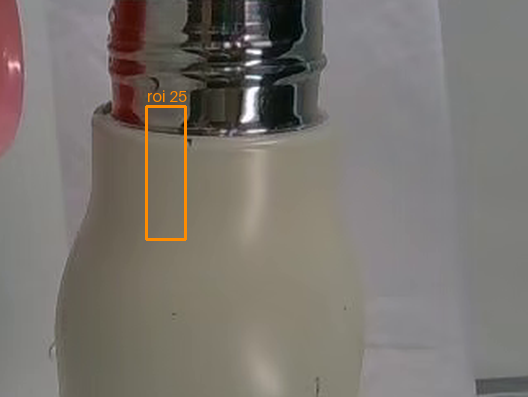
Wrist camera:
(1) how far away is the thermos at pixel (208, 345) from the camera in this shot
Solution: 11.2 cm
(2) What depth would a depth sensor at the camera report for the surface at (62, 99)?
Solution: 46.0 cm
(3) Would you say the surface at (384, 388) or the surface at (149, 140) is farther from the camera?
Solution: The surface at (384, 388)
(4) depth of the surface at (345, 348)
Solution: 12.8 cm
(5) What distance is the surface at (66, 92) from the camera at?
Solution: 49.0 cm
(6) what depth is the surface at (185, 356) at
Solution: 11.2 cm
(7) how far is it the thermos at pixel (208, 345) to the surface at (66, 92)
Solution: 41.7 cm
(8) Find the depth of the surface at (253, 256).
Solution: 11.2 cm
